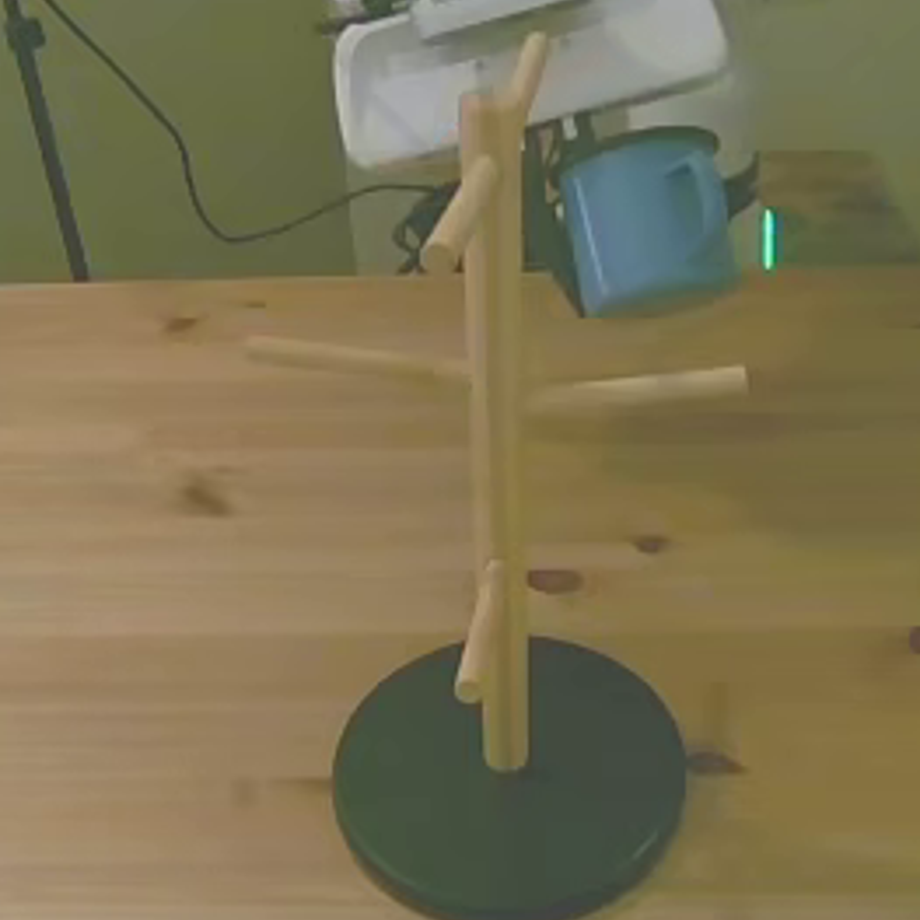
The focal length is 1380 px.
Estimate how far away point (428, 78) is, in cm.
69.6
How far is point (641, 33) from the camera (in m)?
0.680
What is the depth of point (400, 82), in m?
0.698
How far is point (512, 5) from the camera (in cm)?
69.1
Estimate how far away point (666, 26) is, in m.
0.679
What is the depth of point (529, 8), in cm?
69.1
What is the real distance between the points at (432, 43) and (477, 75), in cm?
2.9
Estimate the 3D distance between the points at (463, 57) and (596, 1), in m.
0.072
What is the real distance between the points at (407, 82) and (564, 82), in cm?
8.0
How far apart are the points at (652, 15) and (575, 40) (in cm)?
4.0
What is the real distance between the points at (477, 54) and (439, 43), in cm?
2.1
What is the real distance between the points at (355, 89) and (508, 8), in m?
0.088
